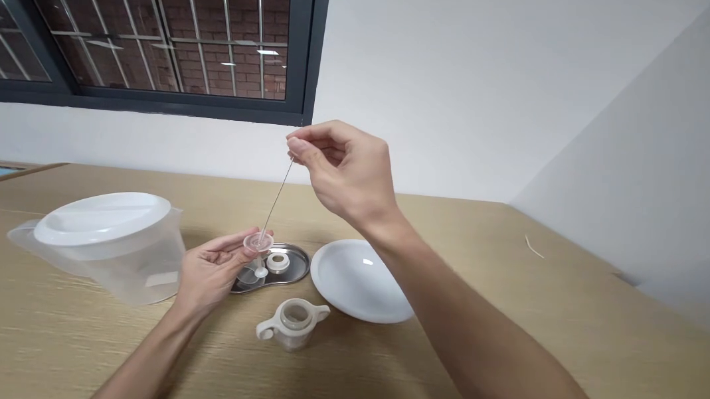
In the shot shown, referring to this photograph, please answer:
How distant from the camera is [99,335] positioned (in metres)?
0.212

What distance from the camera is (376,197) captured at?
163 mm

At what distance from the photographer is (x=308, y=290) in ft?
1.217

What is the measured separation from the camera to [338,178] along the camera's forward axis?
16.1 cm

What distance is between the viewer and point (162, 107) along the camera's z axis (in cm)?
60.4

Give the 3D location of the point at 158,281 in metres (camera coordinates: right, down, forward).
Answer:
(-0.355, 0.200, 0.299)

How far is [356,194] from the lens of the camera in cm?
16.0

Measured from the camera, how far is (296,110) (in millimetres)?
673

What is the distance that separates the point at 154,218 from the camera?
0.204m

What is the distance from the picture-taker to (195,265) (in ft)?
0.649

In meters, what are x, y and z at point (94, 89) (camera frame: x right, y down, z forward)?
(-0.899, -0.519, 0.522)

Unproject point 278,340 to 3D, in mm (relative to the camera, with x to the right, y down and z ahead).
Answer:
(-107, 267, 274)
